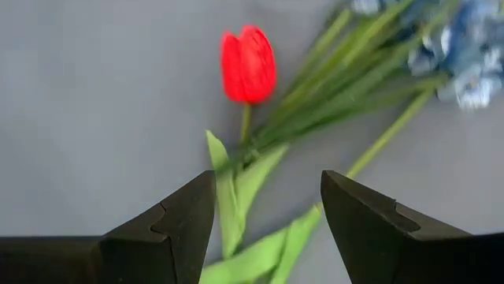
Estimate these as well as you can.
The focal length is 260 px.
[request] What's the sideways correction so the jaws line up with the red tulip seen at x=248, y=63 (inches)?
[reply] My estimate is 0.5 inches left.
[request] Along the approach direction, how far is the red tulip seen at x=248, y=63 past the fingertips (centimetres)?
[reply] 6.7 centimetres.
